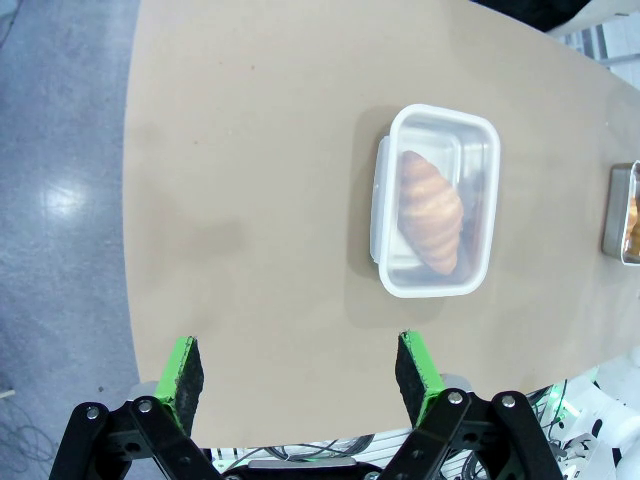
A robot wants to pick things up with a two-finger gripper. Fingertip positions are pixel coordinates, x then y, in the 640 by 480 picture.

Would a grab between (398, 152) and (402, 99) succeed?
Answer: No

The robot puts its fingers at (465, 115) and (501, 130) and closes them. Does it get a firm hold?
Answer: No

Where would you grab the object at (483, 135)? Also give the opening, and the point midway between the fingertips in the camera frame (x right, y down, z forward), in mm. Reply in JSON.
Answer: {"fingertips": [[355, 221], [401, 224]], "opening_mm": 55, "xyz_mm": [74, -28, 398]}

